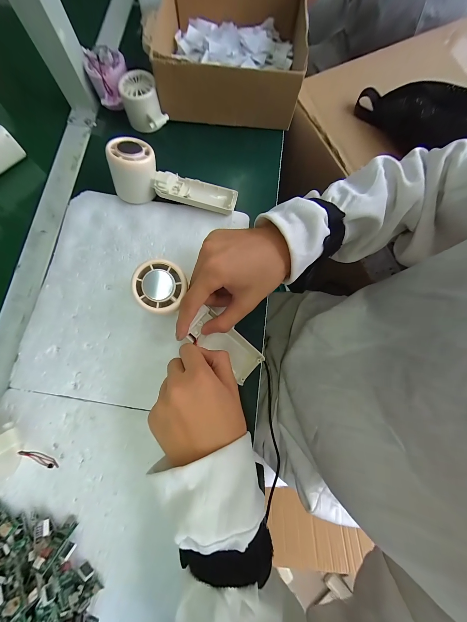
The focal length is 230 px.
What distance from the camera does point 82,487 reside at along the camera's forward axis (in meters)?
0.219

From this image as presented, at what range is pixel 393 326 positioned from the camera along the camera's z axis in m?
0.291

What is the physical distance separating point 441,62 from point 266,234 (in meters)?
0.584

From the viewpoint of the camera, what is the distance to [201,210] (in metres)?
0.312

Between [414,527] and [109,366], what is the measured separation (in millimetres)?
292

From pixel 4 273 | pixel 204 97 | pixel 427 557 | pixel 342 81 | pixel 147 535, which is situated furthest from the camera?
pixel 342 81

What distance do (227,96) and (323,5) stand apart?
619 mm

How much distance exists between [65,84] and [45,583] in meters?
0.591

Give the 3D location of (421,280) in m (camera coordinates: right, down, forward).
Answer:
(0.215, -0.033, 0.275)

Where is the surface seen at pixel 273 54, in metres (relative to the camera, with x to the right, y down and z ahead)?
(0.061, -0.405, 0.385)

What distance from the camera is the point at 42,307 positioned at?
0.271m

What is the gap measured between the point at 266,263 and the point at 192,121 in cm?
30.5

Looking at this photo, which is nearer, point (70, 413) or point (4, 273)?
point (70, 413)

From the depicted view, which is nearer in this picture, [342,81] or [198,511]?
[198,511]

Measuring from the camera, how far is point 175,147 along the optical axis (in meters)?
0.383

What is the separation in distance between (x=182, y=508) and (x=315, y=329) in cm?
27.8

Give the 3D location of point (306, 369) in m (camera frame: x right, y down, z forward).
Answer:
(0.101, 0.084, 0.318)

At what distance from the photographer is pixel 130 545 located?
0.211m

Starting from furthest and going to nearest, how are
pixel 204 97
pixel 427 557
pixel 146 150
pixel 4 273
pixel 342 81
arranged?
pixel 342 81, pixel 4 273, pixel 204 97, pixel 146 150, pixel 427 557

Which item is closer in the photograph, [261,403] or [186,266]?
[186,266]

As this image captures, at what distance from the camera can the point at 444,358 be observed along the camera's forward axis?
0.206 metres

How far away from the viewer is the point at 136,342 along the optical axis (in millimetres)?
264

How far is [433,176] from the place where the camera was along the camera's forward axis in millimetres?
266
